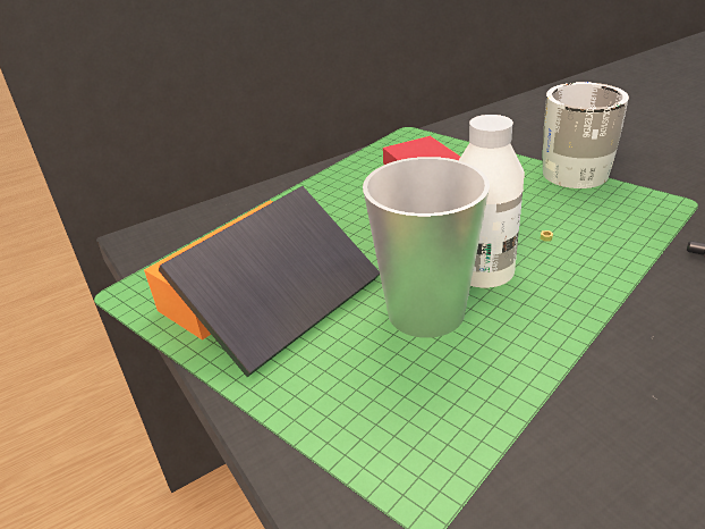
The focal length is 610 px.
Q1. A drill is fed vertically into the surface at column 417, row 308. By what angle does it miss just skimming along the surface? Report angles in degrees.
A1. 7

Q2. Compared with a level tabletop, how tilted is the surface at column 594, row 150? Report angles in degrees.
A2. 87

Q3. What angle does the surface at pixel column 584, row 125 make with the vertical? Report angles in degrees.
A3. 1

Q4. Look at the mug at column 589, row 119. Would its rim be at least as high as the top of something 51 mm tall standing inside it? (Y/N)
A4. Y

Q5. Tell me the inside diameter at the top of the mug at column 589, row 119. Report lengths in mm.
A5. 64

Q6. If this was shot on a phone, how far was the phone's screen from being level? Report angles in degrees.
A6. 55

